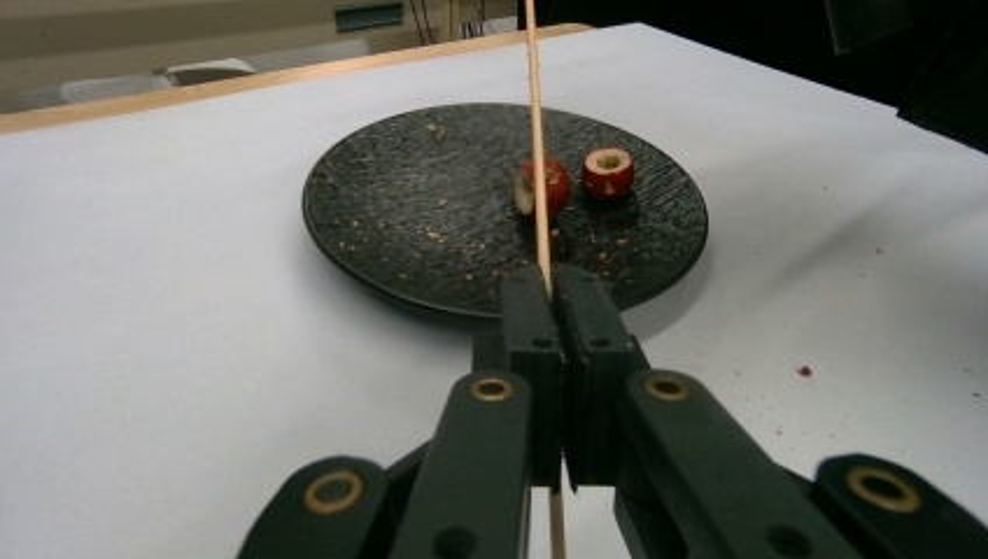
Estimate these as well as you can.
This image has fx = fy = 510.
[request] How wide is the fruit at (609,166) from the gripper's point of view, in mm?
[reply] Approximately 26 millimeters
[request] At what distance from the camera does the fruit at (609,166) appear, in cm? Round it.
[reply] Approximately 28 centimeters
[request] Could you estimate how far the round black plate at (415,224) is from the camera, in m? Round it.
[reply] Approximately 0.25 meters
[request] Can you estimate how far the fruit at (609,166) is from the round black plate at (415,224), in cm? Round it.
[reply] Approximately 11 centimeters
